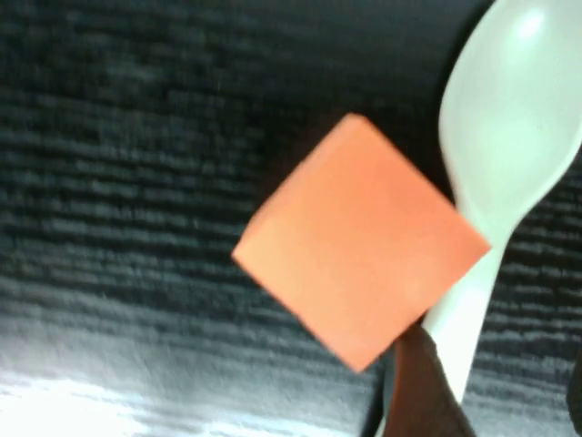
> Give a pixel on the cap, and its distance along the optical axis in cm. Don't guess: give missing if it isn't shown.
missing
> I need the actual distance from the point at column 500, row 299 to the point at column 158, row 296, not the on-screen one. Answer in cm. Tell me briefly.
~9.8cm
> Find the depth of the orange block near column 359, row 261. Answer in cm. Tell me briefly. Don't guess: give missing if it isn't shown.
11.7cm or so.
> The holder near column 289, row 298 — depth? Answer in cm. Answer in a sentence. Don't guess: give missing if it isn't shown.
missing
